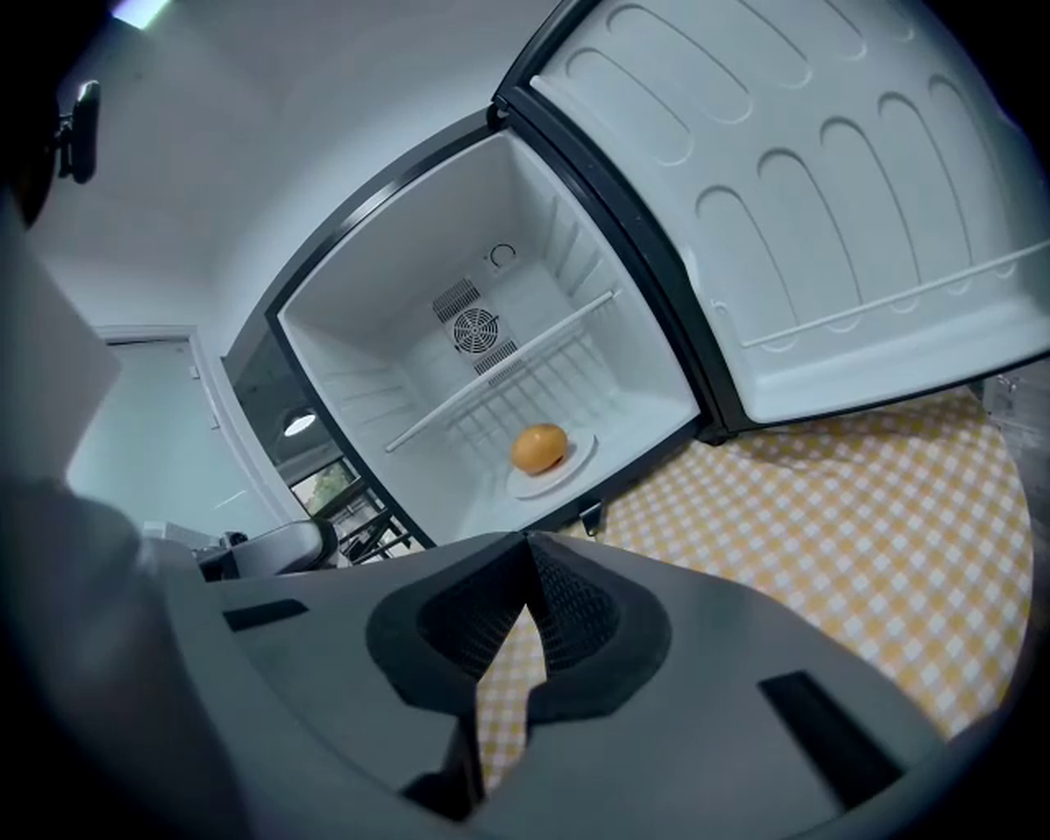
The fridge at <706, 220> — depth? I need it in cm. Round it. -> 15 cm.
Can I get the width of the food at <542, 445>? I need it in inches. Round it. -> 3 in.
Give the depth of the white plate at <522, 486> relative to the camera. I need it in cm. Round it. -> 36 cm.
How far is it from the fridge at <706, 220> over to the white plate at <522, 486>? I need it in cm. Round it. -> 38 cm.
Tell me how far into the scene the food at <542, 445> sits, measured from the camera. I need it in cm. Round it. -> 34 cm.
